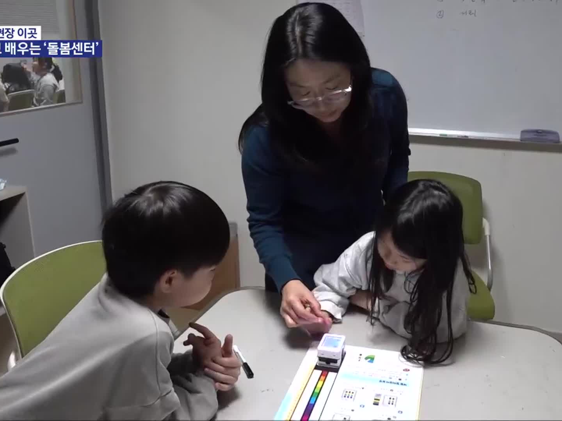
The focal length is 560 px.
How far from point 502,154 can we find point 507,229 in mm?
335

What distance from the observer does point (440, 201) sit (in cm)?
103

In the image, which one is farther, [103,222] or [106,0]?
[106,0]

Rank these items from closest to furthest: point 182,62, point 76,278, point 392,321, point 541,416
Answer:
point 541,416 < point 392,321 < point 76,278 < point 182,62

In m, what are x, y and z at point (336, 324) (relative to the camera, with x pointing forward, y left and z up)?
(1.25, -0.13, -0.26)

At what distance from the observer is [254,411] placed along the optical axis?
966mm

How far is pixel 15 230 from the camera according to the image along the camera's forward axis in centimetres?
216

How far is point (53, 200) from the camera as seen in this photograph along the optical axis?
9.03ft

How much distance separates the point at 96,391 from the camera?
0.85m

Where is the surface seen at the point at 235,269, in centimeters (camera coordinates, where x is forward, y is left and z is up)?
(287, 23, -30)

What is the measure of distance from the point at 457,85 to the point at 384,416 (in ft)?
5.66

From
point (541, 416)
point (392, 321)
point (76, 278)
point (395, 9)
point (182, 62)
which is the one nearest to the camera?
point (541, 416)

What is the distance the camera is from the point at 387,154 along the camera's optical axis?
134 centimetres

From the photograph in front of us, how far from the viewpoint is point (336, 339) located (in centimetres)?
111

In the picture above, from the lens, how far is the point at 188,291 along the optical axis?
960 millimetres

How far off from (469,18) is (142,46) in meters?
1.55

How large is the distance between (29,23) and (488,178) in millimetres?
2092

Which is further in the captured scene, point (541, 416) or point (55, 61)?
point (55, 61)

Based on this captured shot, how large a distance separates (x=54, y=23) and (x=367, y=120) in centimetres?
192

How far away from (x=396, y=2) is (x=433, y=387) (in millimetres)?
1766

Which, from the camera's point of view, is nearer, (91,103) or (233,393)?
(233,393)

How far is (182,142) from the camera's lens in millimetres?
2863

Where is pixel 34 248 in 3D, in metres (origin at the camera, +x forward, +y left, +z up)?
(2.48, 1.06, -0.16)
